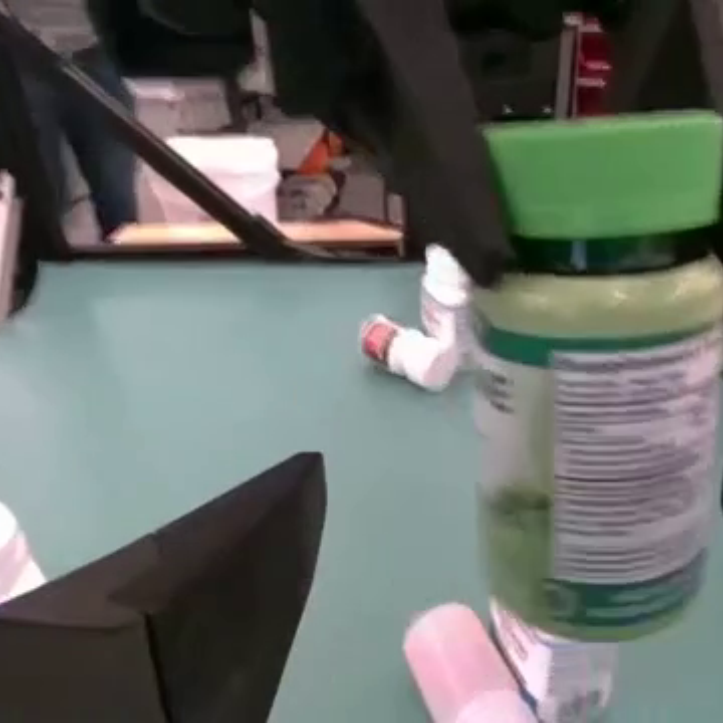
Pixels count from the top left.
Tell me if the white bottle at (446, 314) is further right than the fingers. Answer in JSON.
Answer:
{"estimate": false}
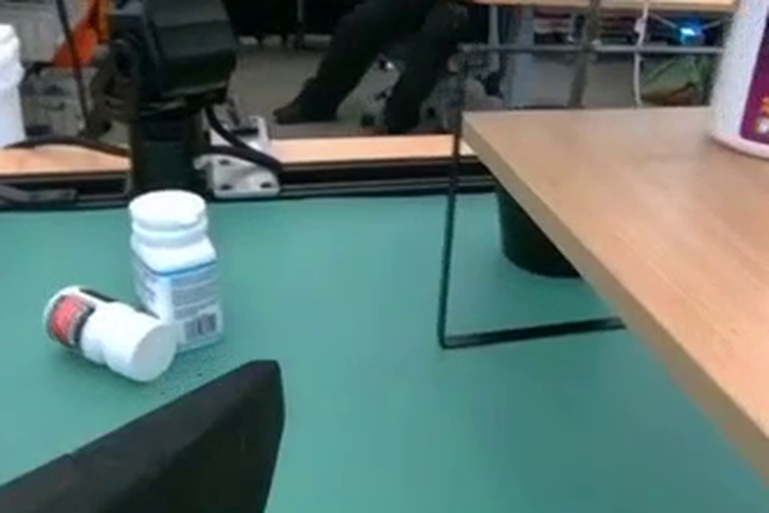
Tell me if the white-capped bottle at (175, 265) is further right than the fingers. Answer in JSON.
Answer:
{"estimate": false}
